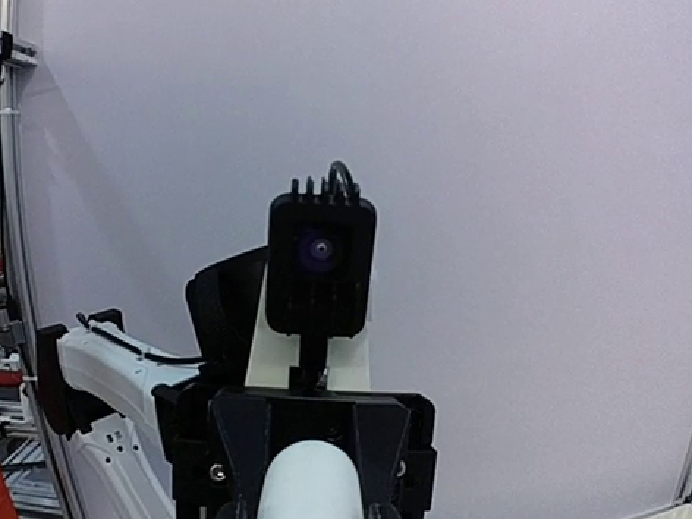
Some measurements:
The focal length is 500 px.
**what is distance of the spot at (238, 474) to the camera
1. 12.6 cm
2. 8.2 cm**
1

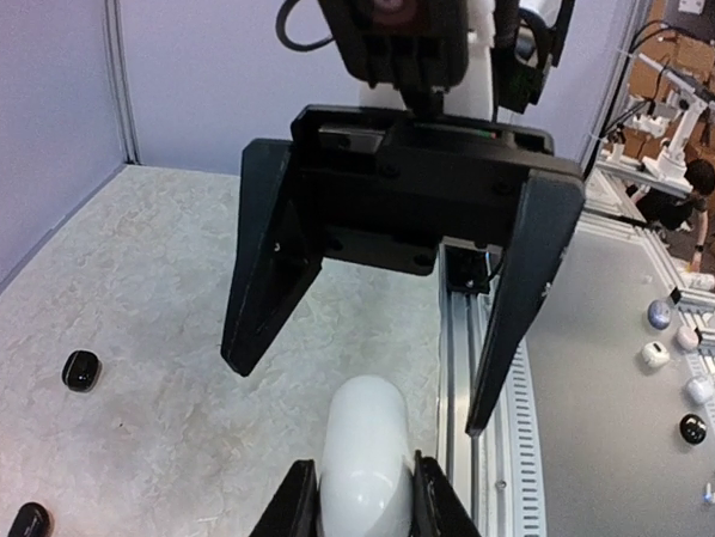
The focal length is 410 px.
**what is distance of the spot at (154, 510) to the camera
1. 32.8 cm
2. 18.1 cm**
1

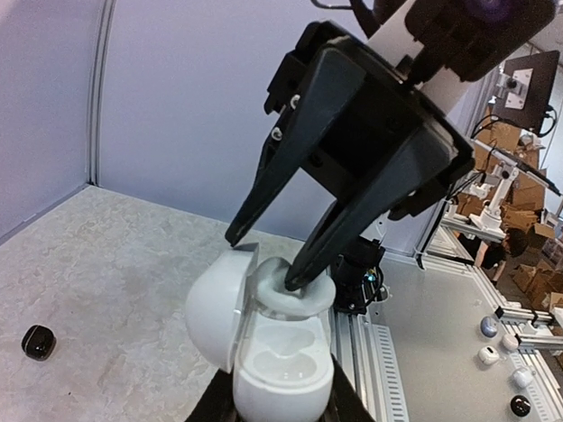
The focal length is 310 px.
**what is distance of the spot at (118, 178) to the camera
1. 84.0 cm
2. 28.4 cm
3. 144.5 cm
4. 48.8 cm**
1

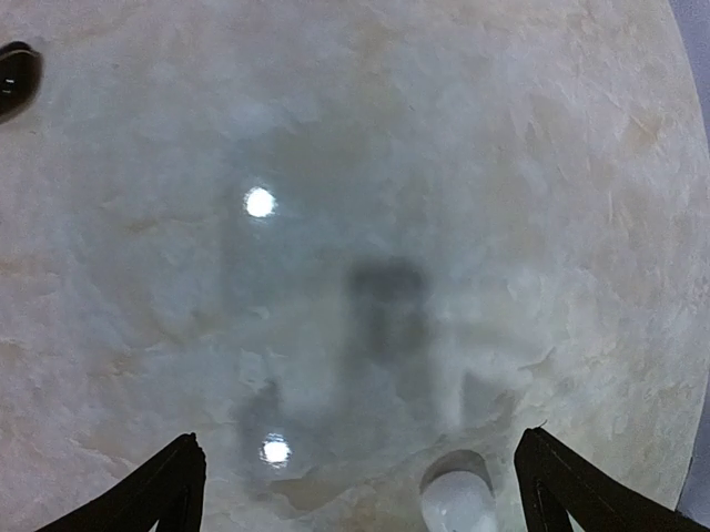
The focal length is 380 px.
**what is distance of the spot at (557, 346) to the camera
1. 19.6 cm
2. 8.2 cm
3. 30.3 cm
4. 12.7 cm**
1

